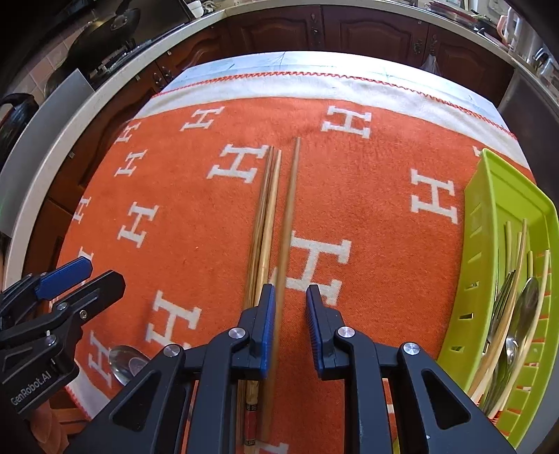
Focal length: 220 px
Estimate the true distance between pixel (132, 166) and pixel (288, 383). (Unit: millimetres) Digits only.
295
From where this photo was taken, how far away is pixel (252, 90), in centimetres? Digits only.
23.0
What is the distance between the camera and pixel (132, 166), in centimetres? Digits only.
21.5
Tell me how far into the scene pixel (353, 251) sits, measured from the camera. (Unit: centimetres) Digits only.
13.9
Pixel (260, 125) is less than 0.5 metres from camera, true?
Yes.
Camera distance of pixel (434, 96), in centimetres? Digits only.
19.8
